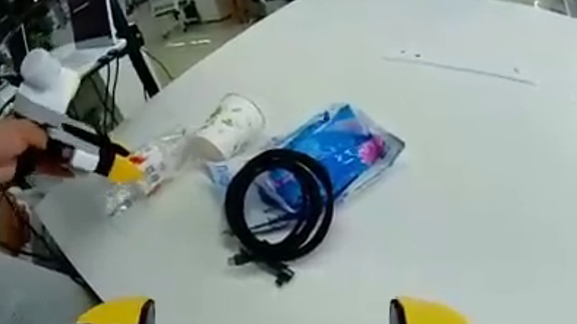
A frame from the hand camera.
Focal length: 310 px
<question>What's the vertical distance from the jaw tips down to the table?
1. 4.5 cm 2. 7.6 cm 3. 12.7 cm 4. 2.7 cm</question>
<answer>3</answer>
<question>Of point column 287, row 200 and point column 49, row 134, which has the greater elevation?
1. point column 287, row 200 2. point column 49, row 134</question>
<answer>2</answer>
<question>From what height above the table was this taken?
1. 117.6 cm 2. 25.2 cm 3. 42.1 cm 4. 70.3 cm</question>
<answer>2</answer>
